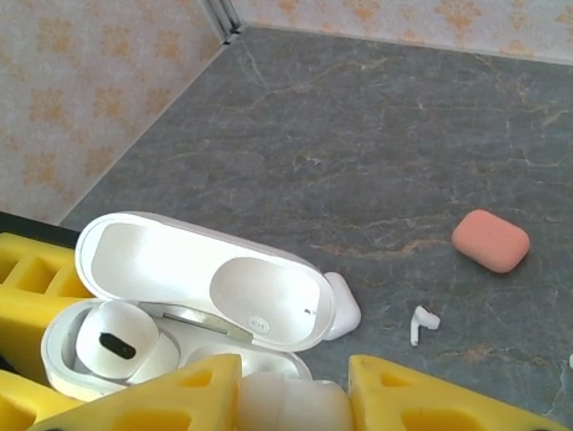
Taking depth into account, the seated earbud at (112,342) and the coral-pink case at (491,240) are 372 millimetres apart.
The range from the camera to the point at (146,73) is 791 millimetres.
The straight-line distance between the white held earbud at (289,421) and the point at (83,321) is 53 millimetres.
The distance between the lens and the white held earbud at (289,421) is 86 millimetres.
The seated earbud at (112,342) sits 101 millimetres from the camera.
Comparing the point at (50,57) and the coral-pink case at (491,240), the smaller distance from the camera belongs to the coral-pink case at (491,240).
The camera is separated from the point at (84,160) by 759 millimetres.
